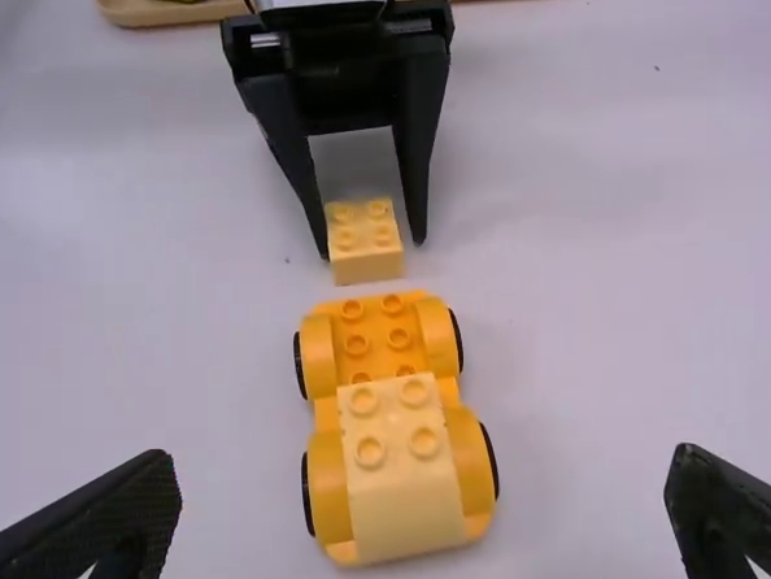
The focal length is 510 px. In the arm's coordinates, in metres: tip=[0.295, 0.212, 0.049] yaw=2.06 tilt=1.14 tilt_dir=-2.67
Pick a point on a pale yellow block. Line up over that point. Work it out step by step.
Pale yellow block: pixel (365, 240)
Spot straight below the gripper: (417, 553)
Offset right in the picture ≈ -0.022 m
Offset up in the picture ≈ 0.126 m
Picture right, in the arm's axes = (cos(yaw), sin(yaw)) = (cos(2.06), sin(2.06)) = (-0.470, 0.883)
Picture up, in the arm's axes = (-sin(yaw), cos(yaw)) = (-0.883, -0.470)
Move = offset right · picture right + offset up · picture up = -0.022 · (-0.470, 0.883) + 0.126 · (-0.883, -0.470) = (-0.101, -0.079) m
New position = tip + move = (0.295, 0.212) + (-0.101, -0.079) = (0.194, 0.133) m
Distance to move = √((-0.101)² + (-0.079)²) = 0.128 m
Lined up to begin with (within 0.02 m)? 0.128 ≥ 0.02, so no
